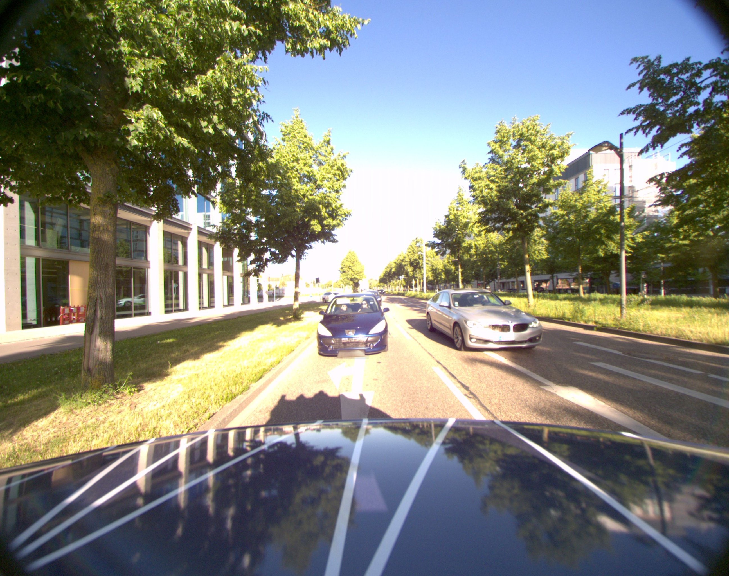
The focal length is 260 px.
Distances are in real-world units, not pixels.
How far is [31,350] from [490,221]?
772 inches

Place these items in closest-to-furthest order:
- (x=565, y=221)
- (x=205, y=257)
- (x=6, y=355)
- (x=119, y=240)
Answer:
(x=6, y=355) → (x=119, y=240) → (x=565, y=221) → (x=205, y=257)

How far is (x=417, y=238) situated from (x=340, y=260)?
16.7 m

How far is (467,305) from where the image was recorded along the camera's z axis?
9.18 m

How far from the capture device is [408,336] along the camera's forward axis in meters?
8.87

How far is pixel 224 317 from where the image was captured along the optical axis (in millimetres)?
17257

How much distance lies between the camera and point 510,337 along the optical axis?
578 centimetres

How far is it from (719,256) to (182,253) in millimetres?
47619

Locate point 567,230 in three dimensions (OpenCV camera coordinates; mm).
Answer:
(20530, -6173, 26110)

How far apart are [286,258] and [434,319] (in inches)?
419

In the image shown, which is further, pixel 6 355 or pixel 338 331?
pixel 6 355

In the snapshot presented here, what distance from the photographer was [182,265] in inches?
900

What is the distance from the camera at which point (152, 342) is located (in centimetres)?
868

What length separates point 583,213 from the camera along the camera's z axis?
23270 millimetres

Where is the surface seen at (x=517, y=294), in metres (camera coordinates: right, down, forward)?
(19.27, 0.42, 32.53)

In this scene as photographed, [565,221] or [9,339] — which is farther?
[565,221]

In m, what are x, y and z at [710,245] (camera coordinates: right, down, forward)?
(28.16, -3.67, 20.89)

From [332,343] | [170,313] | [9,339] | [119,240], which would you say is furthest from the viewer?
[170,313]

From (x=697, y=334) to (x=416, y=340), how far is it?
22.0ft

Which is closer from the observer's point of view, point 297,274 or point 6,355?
point 6,355

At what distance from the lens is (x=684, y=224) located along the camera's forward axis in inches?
625

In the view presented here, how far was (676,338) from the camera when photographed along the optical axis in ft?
21.1

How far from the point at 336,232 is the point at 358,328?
9.21 metres
